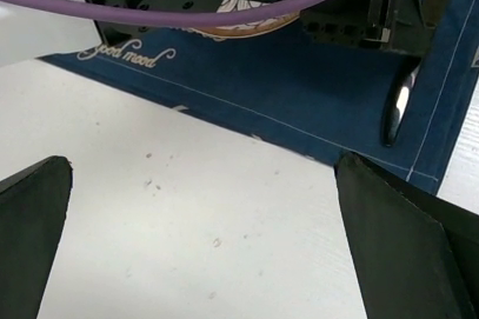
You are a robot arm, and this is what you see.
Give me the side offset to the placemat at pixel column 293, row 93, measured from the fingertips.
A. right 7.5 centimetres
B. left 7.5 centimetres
A
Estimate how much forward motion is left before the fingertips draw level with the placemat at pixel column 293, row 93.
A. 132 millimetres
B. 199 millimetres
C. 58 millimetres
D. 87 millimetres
B
